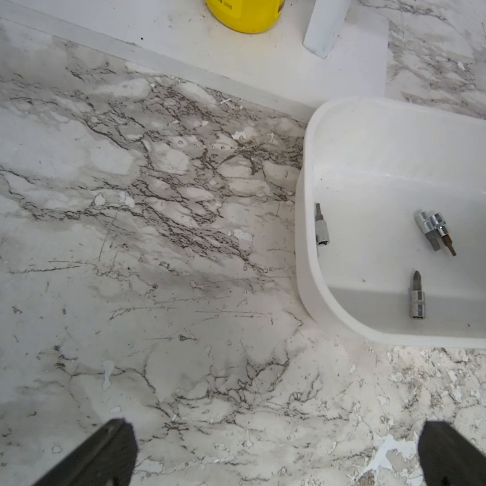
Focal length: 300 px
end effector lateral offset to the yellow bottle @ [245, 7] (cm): 2.4 left
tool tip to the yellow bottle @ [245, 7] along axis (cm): 24.8
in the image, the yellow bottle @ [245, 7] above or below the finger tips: above
